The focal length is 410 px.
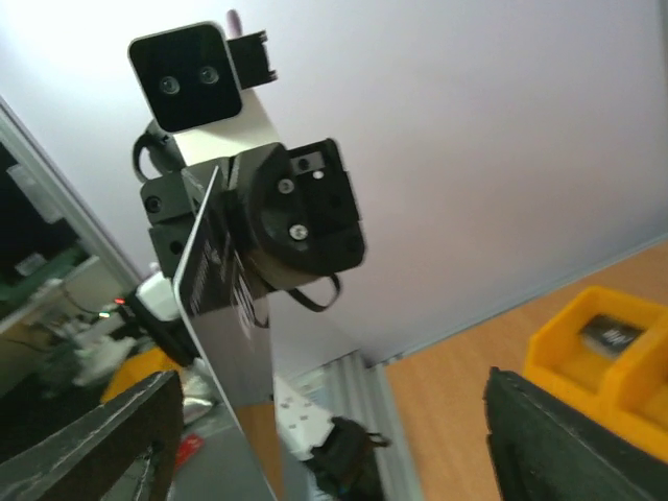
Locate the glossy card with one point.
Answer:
(221, 344)

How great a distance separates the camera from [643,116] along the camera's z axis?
2.372 feet

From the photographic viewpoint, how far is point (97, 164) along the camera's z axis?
0.667 metres

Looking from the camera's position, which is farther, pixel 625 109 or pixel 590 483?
pixel 625 109

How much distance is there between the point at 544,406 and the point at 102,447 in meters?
0.075

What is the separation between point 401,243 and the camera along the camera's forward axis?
0.783 metres

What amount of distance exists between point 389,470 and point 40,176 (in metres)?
0.724

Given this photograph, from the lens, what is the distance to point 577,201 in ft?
2.566

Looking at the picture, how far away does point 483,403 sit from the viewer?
647 mm

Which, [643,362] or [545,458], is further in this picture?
[643,362]

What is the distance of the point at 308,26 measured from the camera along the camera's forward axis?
0.608m

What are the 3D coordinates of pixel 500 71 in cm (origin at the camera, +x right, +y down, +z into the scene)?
(27.7, -28.8, 66.7)

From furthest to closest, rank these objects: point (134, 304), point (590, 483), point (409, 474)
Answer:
point (409, 474), point (134, 304), point (590, 483)

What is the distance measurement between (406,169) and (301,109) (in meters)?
0.209

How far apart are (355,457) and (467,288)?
44.0cm

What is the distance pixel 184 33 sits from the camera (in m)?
0.176

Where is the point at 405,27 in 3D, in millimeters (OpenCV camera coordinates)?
(114, -336, 623)

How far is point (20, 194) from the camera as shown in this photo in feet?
2.440
